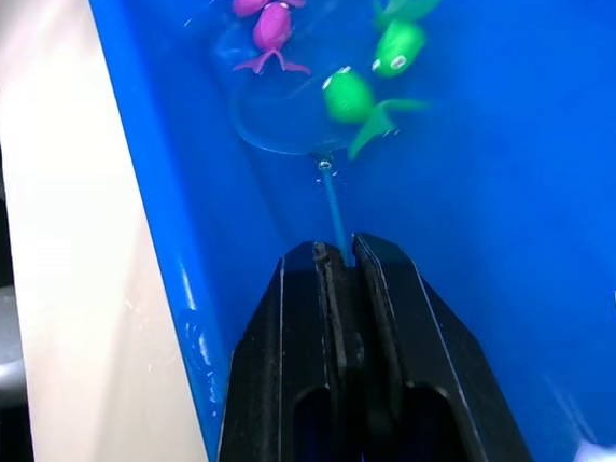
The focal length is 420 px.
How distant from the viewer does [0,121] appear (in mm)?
290

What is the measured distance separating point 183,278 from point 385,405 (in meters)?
0.049

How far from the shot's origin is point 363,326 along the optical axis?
0.067 m

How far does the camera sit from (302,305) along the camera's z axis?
0.066 meters

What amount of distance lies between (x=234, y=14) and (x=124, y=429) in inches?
7.24

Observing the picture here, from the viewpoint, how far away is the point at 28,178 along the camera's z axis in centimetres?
25.6

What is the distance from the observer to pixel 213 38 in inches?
7.00

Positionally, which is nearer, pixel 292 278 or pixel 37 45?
pixel 292 278

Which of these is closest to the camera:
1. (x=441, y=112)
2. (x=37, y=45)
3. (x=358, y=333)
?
(x=358, y=333)

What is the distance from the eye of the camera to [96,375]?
193 millimetres

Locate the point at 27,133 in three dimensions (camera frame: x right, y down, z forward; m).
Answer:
(-0.184, -0.064, 0.274)

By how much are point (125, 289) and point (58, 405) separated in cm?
5.8

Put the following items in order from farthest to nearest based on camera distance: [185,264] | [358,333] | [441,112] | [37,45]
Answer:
[37,45] > [441,112] > [185,264] > [358,333]

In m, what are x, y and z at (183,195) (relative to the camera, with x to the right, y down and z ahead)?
(-0.029, -0.008, 0.097)

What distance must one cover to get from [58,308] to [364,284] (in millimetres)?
197

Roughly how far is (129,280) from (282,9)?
142 millimetres

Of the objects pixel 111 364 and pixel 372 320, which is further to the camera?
pixel 111 364

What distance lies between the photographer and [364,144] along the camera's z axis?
0.486ft

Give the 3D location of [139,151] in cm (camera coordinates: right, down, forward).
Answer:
(-4.2, -2.0, 10.4)

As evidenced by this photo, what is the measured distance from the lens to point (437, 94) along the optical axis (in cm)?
14.8

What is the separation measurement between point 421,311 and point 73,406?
0.613 feet

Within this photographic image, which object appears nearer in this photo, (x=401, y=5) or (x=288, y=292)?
(x=288, y=292)

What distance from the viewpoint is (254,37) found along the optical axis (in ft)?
0.573
